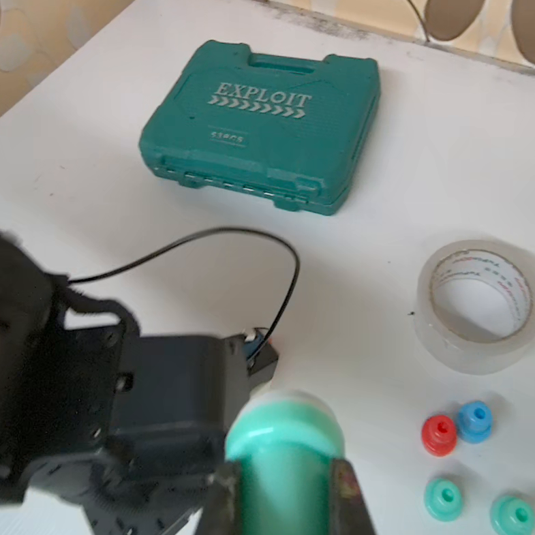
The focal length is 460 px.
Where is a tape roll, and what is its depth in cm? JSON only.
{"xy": [466, 347], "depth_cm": 35.7}
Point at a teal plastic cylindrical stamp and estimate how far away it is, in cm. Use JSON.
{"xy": [294, 511], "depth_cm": 8.1}
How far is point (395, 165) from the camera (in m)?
0.513
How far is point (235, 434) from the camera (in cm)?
9.6
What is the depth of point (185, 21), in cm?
73.1
